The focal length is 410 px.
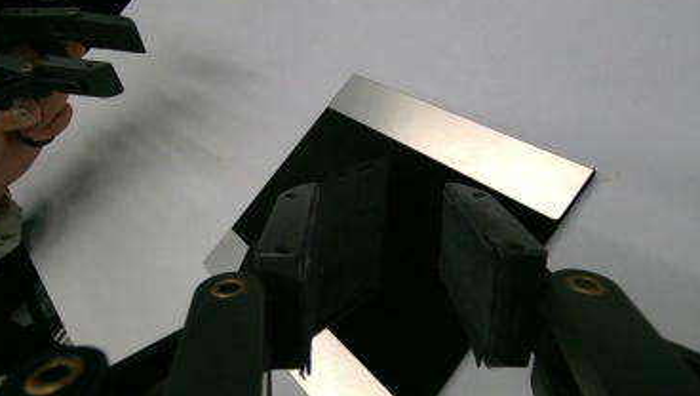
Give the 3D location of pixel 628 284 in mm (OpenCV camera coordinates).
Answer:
(108, 34, 161)

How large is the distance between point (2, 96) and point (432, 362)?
29.6 cm

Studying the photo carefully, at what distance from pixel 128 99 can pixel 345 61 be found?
0.245 m

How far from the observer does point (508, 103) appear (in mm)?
217

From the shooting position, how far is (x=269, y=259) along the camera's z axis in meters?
0.075

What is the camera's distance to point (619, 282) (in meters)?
0.163

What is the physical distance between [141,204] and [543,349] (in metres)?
0.320

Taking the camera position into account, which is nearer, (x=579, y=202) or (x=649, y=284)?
(x=649, y=284)

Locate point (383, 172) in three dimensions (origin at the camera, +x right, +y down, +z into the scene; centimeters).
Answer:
(1.8, -1.4, 22.7)

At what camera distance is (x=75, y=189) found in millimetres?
376

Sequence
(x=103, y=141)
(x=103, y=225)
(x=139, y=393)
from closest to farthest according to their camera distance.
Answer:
(x=139, y=393) < (x=103, y=225) < (x=103, y=141)

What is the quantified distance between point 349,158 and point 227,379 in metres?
0.200

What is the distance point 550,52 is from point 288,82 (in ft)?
0.580

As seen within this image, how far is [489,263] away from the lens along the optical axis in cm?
7.7

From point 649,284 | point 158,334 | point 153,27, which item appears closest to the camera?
point 649,284

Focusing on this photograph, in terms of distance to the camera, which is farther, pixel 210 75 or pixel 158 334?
pixel 210 75

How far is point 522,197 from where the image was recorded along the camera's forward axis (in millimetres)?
192

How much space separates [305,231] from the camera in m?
0.083

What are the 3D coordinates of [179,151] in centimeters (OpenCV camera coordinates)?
(-13.7, -3.8, 33.0)

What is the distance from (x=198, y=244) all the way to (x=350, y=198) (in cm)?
12.3

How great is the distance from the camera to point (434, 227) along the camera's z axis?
205mm

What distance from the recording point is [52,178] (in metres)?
0.404

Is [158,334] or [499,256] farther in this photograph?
[158,334]
